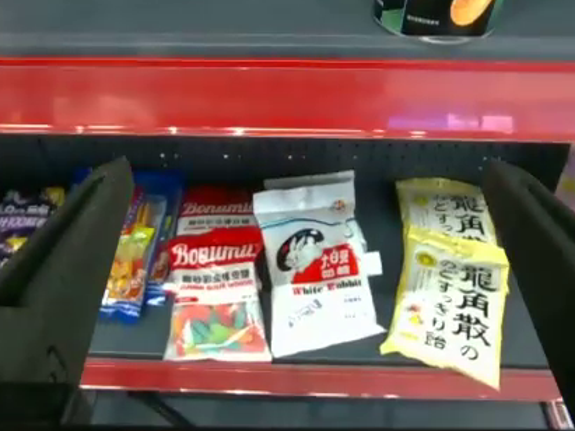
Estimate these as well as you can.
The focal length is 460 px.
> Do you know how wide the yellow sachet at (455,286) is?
123mm
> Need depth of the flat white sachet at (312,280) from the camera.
570mm
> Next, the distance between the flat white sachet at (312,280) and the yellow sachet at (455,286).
180mm
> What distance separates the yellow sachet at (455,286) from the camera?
577mm
